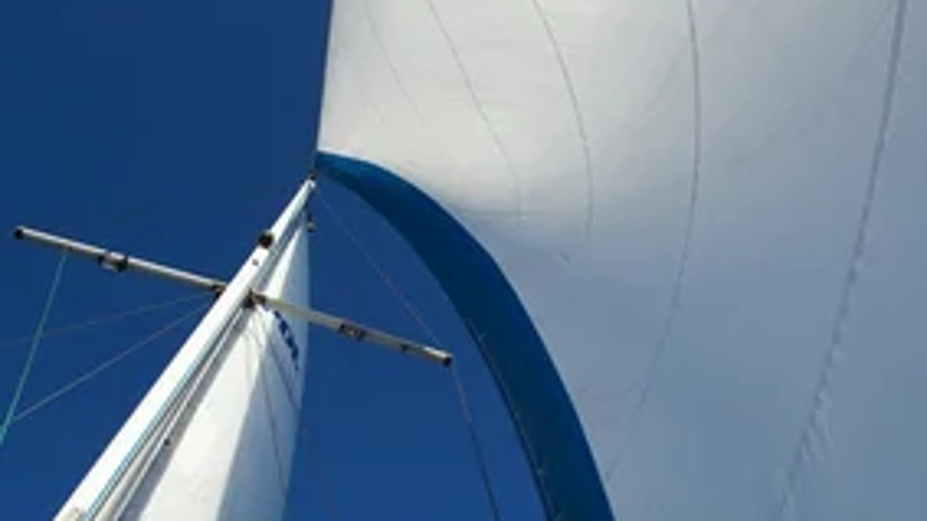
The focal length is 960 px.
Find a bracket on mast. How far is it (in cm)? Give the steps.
Pixel: (257, 296)
Edge pixels: (18, 231), (450, 358)
Size in the image = sqrt((450 - 18)^2 + (358 - 231)^2) = 450 px
Physical size: about 190.0 cm
Distance = focal length * physical size / size in the image = 960 * 190.0 / 450 = 405.3 cm
